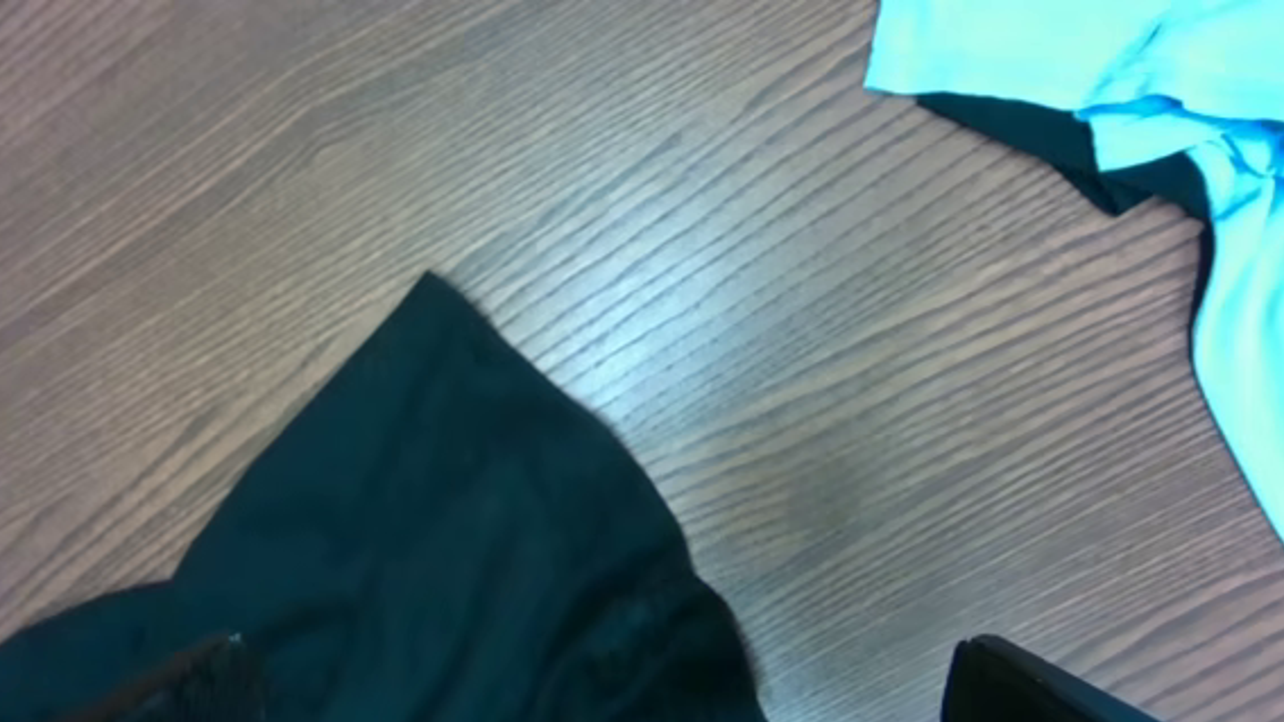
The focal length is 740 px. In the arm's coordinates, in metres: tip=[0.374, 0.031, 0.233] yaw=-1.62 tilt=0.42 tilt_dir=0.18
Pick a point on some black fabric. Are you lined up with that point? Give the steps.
Black fabric: at (440, 557)
Spot straight below the gripper: (659, 473)
Offset right in the image ≈ -0.103 m
Offset up in the image ≈ -0.041 m
Image right, in the arm's axes = (cos(yaw), sin(yaw)) = (cos(-1.62), sin(-1.62)) = (-0.049, -0.999)
Image up, in the arm's axes = (-sin(yaw), cos(yaw)) = (0.999, -0.049)
Move = offset right · image right + offset up · image up = -0.103 · (-0.049, -0.999) + (-0.041) · (0.999, -0.049) = (-0.036, 0.105) m
Goal = tip + move = (0.374, 0.031) + (-0.036, 0.105) = (0.338, 0.136) m
Length of the move = √((-0.036)² + 0.105²) = 0.111 m
Lined up (within 0.02 m)? 0.111 ≥ 0.02, so no
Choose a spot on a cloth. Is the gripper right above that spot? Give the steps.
Cloth: at (1194, 78)
Spot straight below the gripper: (659, 473)
Offset right in the image ≈ 0.207 m
Offset up in the image ≈ 0.159 m
Image right, in the arm's axes = (cos(yaw), sin(yaw)) = (cos(-1.62), sin(-1.62)) = (-0.049, -0.999)
Image up, in the arm's axes = (-sin(yaw), cos(yaw)) = (0.999, -0.049)
Move = offset right · image right + offset up · image up = 0.207 · (-0.049, -0.999) + 0.159 · (0.999, -0.049) = (0.149, -0.215) m
Goal = tip + move = (0.374, 0.031) + (0.149, -0.215) = (0.523, -0.184) m
Length of the move = √(0.149² + (-0.215)²) = 0.262 m
Lined up (within 0.02 m)? 0.262 ≥ 0.02, so no
